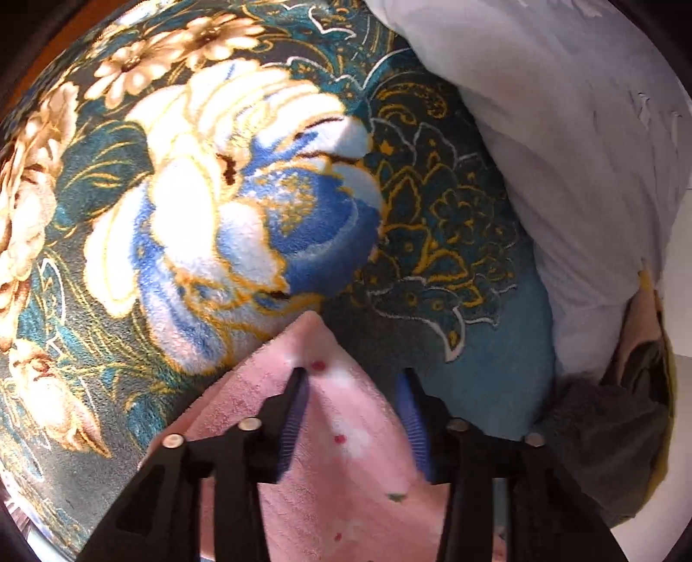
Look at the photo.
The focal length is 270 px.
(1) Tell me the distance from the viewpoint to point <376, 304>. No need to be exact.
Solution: 6 inches
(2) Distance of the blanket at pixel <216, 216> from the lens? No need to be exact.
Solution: 5 inches
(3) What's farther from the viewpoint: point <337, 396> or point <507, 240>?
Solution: Point <507, 240>
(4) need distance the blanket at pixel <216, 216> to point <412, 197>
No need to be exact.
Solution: 5 inches
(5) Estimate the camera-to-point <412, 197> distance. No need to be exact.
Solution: 6 inches
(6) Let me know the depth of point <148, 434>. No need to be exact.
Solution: 5 inches
